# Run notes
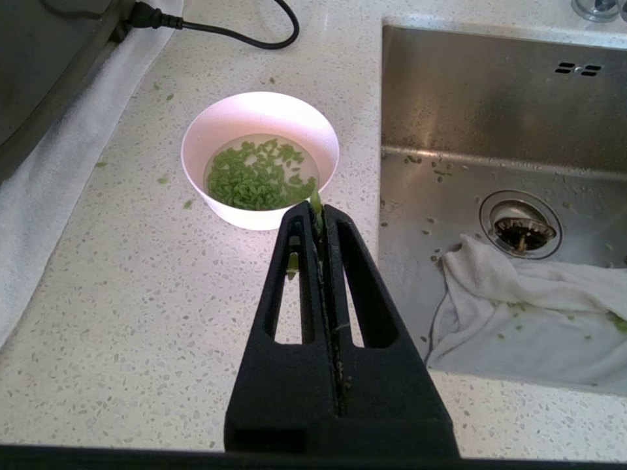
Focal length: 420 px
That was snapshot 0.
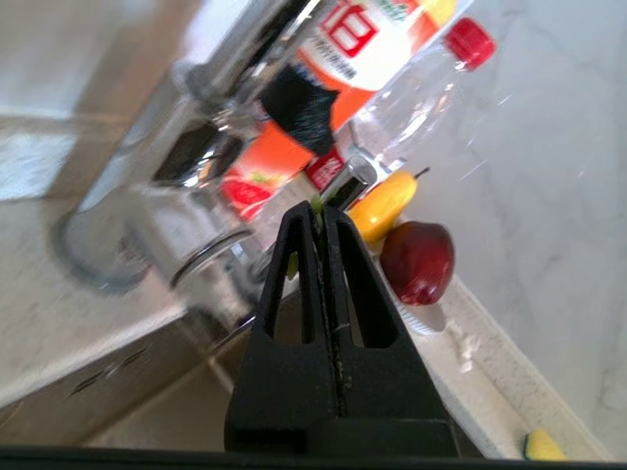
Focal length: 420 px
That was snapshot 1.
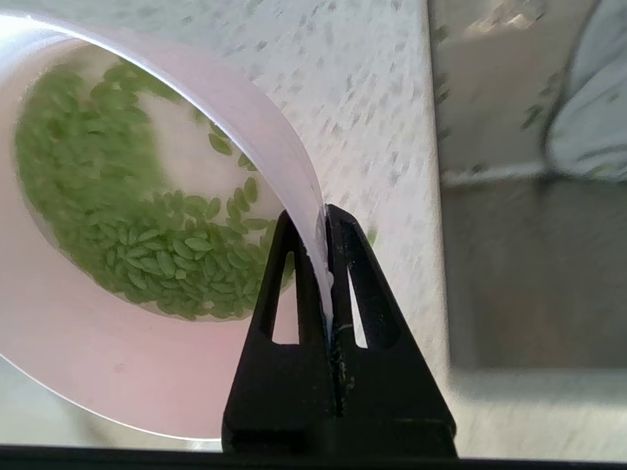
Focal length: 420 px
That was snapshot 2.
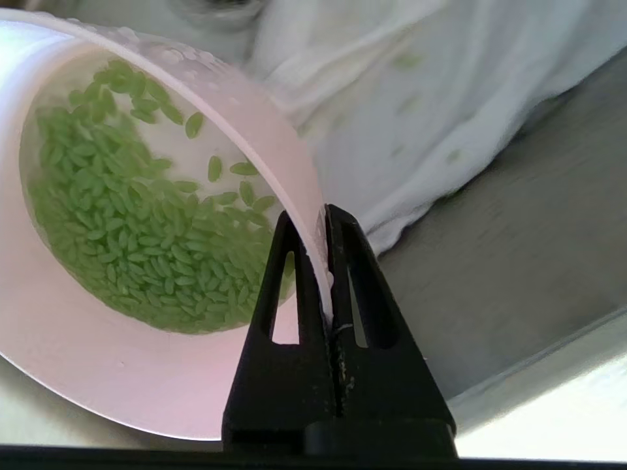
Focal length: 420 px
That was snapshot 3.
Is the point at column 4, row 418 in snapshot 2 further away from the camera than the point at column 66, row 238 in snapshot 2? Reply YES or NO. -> YES
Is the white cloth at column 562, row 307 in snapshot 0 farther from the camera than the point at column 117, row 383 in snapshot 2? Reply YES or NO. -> YES
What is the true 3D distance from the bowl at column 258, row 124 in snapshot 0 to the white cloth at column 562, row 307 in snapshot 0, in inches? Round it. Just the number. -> 18
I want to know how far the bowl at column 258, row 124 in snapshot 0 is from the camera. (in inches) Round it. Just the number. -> 14
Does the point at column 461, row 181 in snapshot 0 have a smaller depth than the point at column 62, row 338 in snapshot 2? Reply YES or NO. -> NO
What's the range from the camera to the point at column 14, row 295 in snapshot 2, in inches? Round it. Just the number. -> 6
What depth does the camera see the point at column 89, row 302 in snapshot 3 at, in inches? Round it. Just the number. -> 7
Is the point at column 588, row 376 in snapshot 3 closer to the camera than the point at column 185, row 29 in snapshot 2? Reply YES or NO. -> NO
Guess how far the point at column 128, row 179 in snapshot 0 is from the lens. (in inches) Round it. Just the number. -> 14
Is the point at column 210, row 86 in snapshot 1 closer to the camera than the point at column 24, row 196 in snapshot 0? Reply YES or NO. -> YES
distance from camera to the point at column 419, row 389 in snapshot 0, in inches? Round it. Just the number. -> 3
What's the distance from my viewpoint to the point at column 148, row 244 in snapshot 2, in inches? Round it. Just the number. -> 6
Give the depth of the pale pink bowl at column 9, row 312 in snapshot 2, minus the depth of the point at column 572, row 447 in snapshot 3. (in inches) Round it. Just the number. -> -2
